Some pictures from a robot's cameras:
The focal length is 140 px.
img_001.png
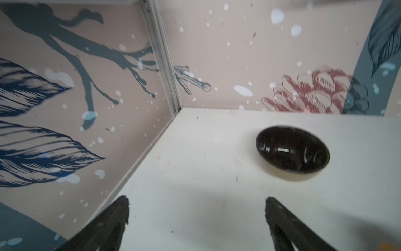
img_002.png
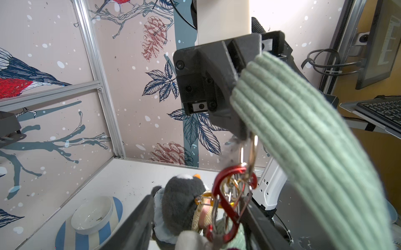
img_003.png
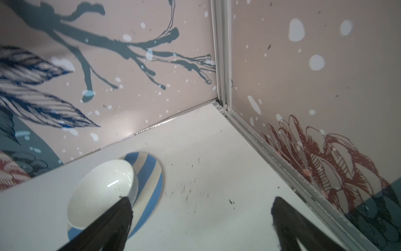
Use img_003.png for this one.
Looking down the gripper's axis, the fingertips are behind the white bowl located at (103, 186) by 5.8 inches.
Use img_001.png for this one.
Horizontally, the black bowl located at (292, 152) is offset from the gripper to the right.
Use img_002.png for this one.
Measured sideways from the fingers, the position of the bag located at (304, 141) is 1.4 inches to the right.
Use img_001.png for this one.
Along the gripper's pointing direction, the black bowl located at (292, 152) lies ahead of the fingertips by 6.5 inches.
